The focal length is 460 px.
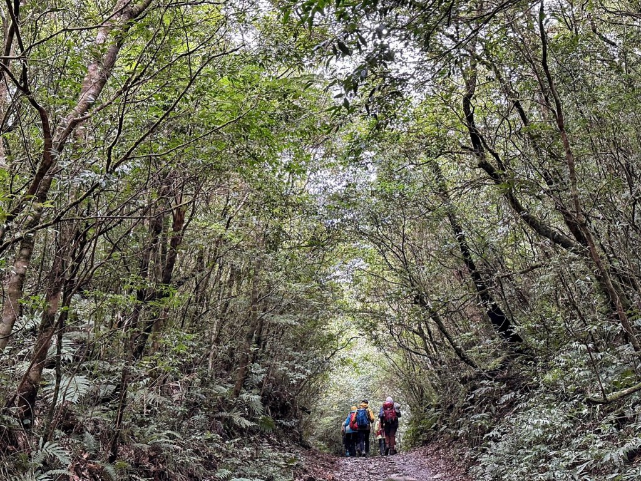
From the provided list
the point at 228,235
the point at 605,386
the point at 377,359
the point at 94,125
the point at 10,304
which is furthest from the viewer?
the point at 377,359

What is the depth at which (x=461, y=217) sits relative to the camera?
1005 centimetres

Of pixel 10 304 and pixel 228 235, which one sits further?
pixel 228 235

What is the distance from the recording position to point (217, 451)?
8.56 metres

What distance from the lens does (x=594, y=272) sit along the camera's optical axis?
6.47 meters

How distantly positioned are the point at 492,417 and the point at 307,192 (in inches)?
274

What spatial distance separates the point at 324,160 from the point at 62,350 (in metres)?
8.86

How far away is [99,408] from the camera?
6.27 metres

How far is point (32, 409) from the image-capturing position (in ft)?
16.5

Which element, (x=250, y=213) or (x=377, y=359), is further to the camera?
(x=377, y=359)

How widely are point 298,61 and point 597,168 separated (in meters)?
4.76

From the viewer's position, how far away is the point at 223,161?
22.2 feet

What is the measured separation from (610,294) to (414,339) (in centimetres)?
1206

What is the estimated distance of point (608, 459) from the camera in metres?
5.11

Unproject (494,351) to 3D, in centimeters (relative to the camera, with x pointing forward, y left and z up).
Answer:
(981, -369, -235)

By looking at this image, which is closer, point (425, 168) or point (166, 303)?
point (166, 303)

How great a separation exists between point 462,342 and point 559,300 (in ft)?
20.7

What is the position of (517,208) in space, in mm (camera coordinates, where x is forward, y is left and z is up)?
(7770, -3310, 542)

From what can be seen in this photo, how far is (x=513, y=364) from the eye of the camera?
9.70 metres

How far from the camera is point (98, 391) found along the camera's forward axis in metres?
6.30

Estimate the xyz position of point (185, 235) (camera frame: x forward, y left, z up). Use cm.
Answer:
(817, 239, 8)

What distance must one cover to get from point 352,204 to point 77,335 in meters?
6.96

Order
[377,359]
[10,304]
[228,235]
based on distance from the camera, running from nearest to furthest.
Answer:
[10,304], [228,235], [377,359]
